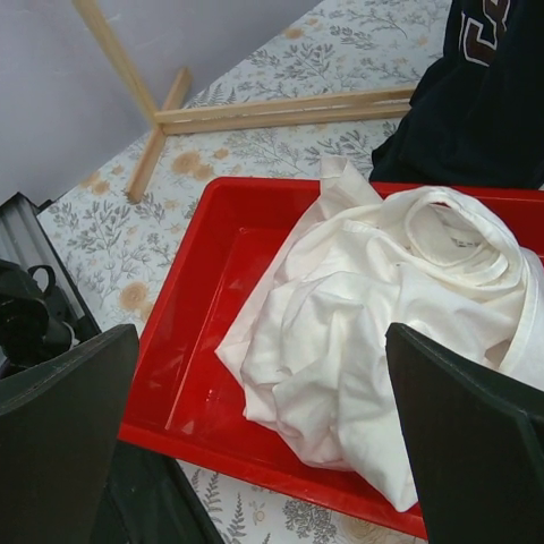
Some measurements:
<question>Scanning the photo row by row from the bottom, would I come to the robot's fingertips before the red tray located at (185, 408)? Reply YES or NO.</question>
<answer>NO</answer>
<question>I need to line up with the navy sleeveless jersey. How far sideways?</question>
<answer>right 18.4 cm</answer>
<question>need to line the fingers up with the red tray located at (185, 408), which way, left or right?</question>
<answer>left</answer>
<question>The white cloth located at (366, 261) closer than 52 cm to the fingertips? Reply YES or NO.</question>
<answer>YES</answer>
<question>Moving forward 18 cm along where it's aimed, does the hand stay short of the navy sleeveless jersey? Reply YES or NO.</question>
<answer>YES</answer>
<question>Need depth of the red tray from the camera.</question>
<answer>~45.8 cm</answer>
